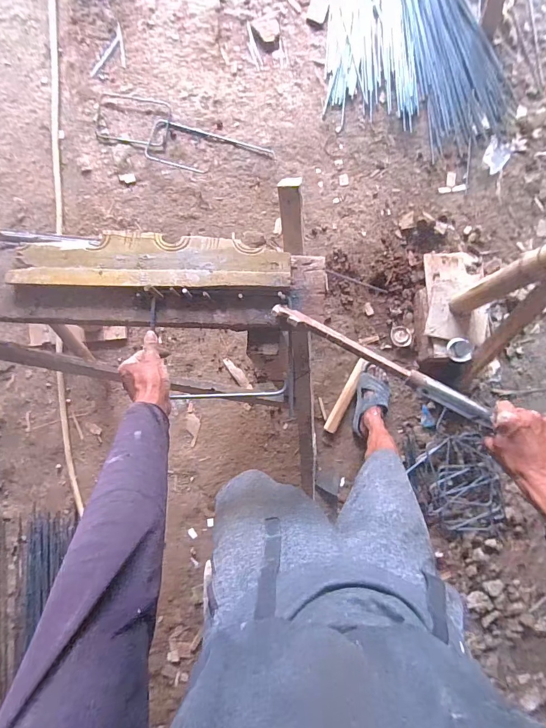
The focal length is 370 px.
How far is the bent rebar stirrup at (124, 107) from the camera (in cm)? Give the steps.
Edges: (96, 114), (169, 128)
Physical size ≈ 26.5 cm
Size in the image = sqrt((169 - 96)^2 + (128 - 114)^2) = 74 px
Depth = focal length * physical size / size in the image = 370 * 26.5 / 74 = 132.5 cm
